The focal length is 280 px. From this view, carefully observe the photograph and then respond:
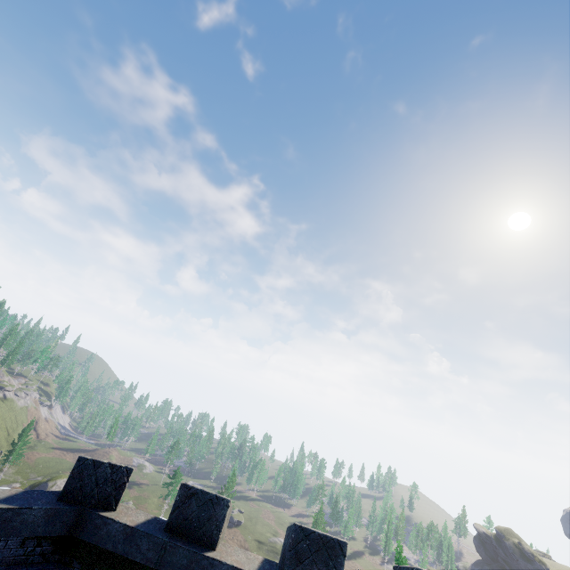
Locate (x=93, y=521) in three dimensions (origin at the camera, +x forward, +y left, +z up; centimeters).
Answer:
(671, 450, -557)

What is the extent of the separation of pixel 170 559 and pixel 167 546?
0.26m

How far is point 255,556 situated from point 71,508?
4.54 m

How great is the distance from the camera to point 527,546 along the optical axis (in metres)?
72.1

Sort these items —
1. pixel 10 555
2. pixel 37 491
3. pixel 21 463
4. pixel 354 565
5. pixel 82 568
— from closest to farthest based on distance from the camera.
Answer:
pixel 10 555 → pixel 82 568 → pixel 37 491 → pixel 21 463 → pixel 354 565

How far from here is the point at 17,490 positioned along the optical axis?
666 cm

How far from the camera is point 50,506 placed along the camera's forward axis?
6.45 m

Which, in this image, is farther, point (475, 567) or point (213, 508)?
point (475, 567)

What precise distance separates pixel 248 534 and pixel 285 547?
93865mm

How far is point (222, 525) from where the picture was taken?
6.96 meters

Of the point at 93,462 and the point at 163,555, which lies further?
the point at 93,462

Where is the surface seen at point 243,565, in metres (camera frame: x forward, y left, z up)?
(6.58, 0.96, -6.47)

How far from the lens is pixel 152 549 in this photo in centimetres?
652

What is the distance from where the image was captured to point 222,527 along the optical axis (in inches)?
274

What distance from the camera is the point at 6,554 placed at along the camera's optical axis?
589 centimetres

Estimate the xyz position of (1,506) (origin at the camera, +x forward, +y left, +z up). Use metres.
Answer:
(5.91, 5.88, -4.59)

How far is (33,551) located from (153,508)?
92.5 meters

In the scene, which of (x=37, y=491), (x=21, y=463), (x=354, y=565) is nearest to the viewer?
(x=37, y=491)

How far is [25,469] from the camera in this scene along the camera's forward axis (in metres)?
72.1

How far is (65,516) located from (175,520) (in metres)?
2.46

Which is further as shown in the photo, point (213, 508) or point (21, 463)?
point (21, 463)

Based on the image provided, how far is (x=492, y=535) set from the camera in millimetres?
77125

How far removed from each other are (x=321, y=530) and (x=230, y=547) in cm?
8265
